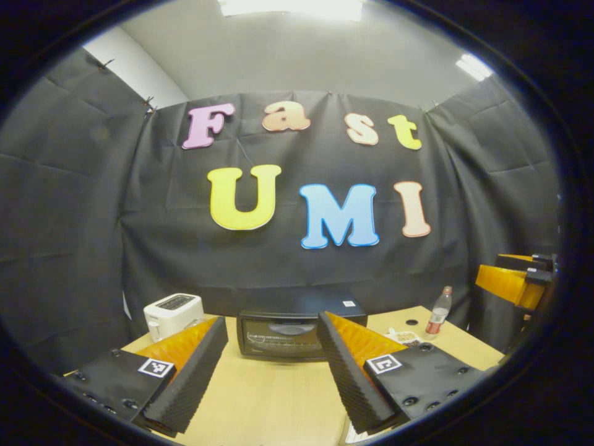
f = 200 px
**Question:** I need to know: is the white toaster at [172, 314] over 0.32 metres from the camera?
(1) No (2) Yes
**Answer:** 2

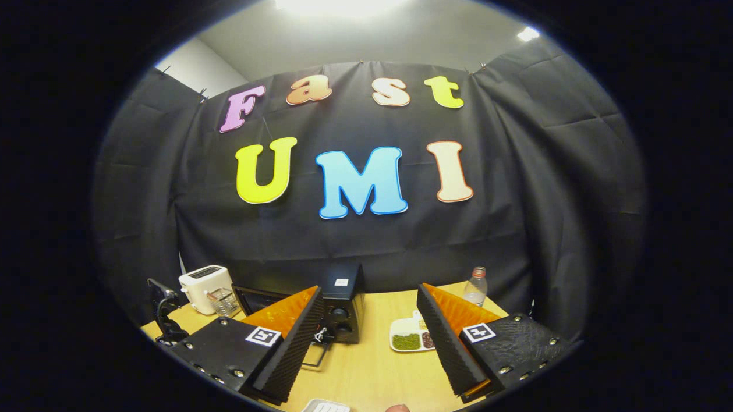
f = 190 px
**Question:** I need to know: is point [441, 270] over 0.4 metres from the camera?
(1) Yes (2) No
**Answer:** 1

